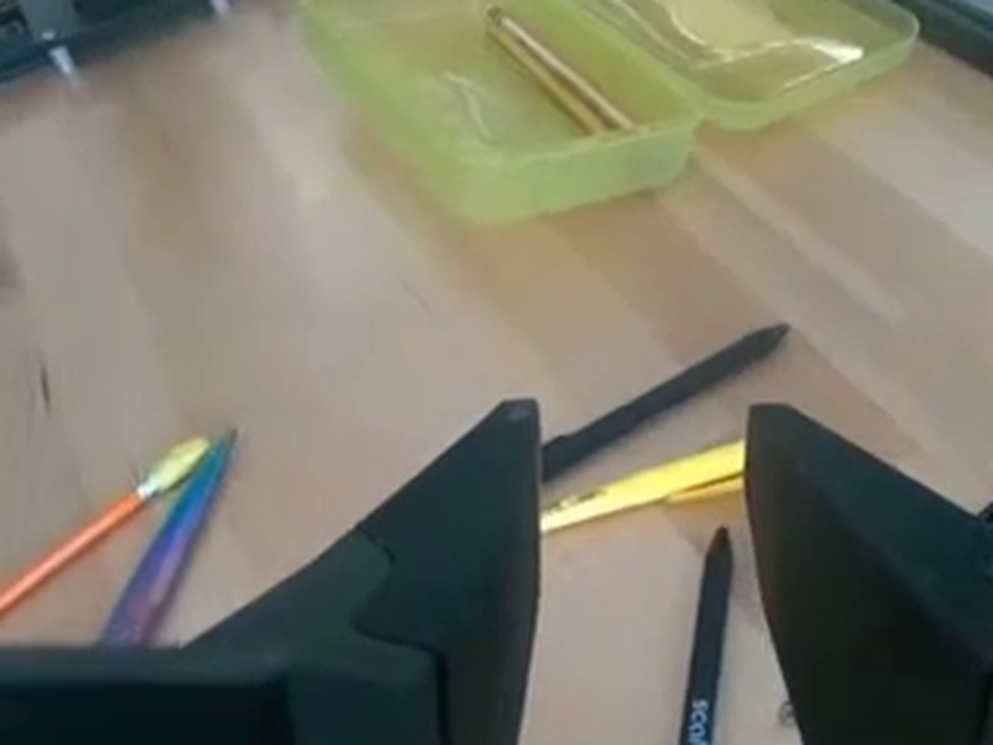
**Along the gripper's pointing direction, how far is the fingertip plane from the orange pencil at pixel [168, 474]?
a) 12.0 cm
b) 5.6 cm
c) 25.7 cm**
c

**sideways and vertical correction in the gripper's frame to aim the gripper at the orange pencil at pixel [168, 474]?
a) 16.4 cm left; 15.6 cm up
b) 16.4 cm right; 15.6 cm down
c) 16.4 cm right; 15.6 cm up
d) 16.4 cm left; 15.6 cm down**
d

